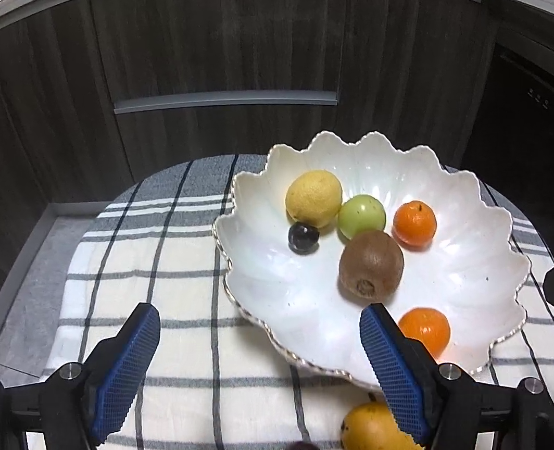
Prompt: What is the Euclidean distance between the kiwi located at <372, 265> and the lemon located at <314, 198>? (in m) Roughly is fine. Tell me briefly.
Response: That's roughly 0.09 metres.

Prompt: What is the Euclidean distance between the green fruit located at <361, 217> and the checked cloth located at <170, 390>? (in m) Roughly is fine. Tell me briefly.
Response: That's roughly 0.22 metres.

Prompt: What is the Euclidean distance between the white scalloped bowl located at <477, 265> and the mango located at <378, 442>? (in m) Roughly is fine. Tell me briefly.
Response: That's roughly 0.20 metres.

